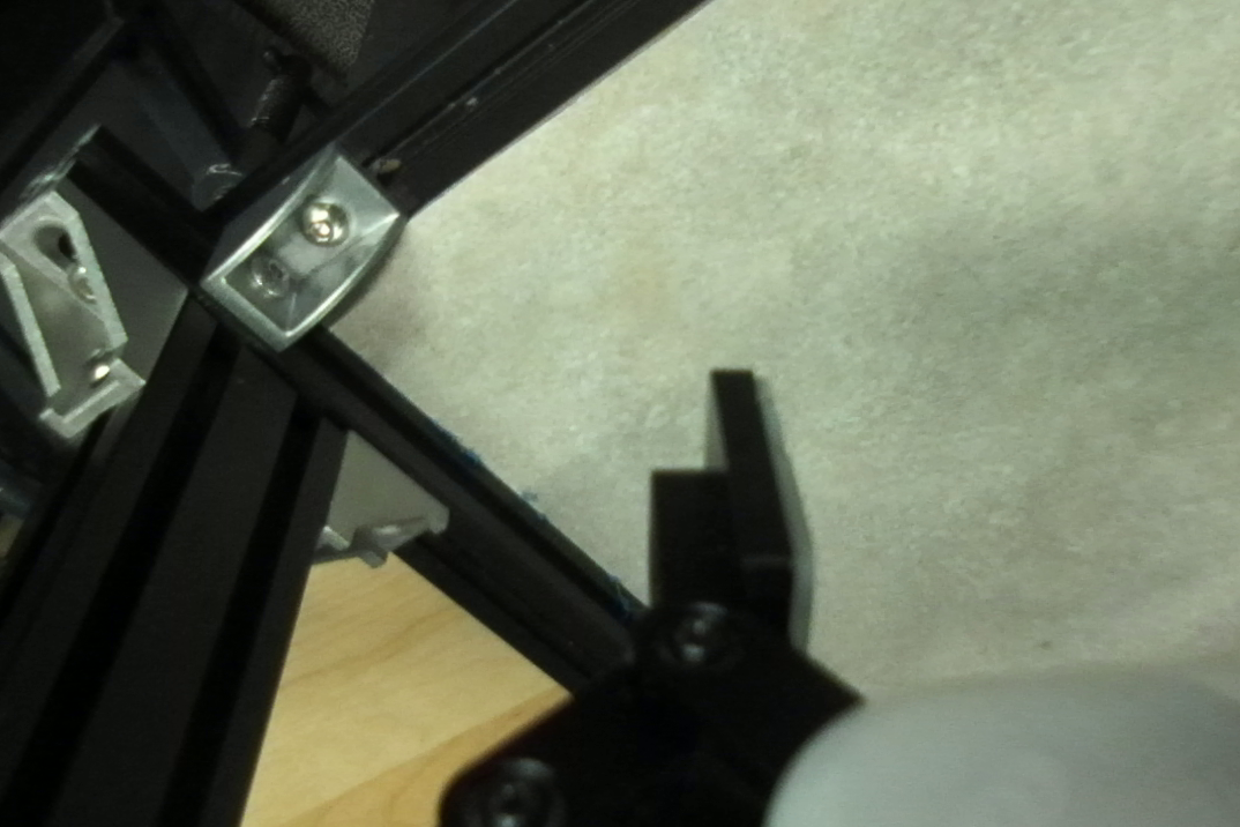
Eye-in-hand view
the silver bracket at 304,241 longest dimension = 35 millimeters
the silver bracket at 304,241 depth (from camera) = 226 millimeters
object width the silver bracket at 304,241 = 23 millimeters
